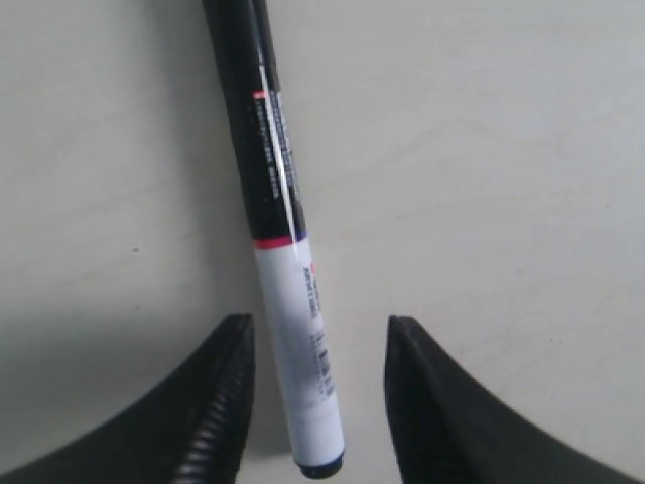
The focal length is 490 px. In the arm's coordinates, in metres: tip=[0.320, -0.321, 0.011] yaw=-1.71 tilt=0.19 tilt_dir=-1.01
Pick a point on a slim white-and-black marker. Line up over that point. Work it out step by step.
Slim white-and-black marker: at (287, 304)
Going straight down, the gripper lands at: (319, 327)
Offset right in the image ≈ -0.008 m
Offset up in the image ≈ 0.008 m
Image right, in the arm's axes = (cos(yaw), sin(yaw)) = (cos(-1.71), sin(-1.71)) = (-0.139, -0.990)
Image up, in the arm's axes = (-sin(yaw), cos(yaw)) = (0.990, -0.139)
Move = offset right * image right + offset up * image up = -0.008 * (-0.139, -0.990) + 0.008 * (0.990, -0.139) = (0.009, 0.007) m
Goal = tip + move = (0.320, -0.321) + (0.009, 0.007) = (0.329, -0.314) m
Distance to move = sqrt(0.009^2 + 0.007^2) = 0.011 m
Lined up before the move (within 0.02 m)? 0.011 < 0.02, so yes
